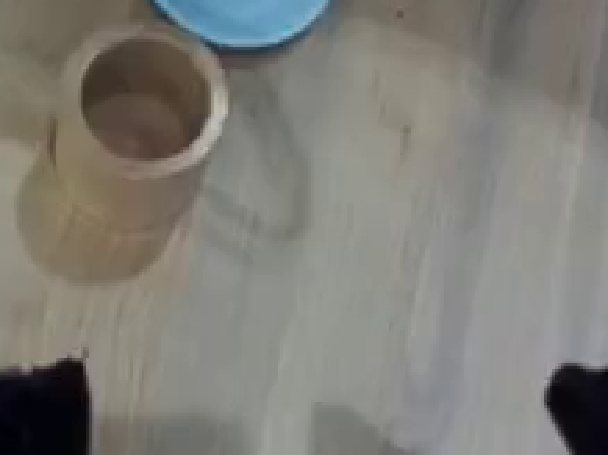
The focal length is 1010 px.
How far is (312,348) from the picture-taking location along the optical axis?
389 mm

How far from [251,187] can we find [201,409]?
9.0 cm

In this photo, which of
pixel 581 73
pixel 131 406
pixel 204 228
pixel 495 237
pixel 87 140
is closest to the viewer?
pixel 87 140

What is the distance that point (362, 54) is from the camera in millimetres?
431

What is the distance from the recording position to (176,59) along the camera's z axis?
0.352m

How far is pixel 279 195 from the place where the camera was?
40.4 cm

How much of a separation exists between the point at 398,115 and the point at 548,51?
2.82 inches

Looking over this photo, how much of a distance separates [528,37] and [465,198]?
78mm

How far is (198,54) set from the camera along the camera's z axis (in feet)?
1.143

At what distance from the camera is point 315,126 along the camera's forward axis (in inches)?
16.40

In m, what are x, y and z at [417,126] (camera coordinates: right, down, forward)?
(0.043, -0.040, 0.428)

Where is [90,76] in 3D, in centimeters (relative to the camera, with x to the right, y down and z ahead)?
(-7.3, -5.2, 34.6)

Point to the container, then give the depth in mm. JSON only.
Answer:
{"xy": [137, 109], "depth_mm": 381}

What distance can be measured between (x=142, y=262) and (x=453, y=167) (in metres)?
0.131

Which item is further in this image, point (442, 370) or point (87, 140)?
point (442, 370)

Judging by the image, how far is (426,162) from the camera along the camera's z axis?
425 mm

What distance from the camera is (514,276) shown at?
42.0 centimetres

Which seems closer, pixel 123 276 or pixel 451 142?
pixel 123 276
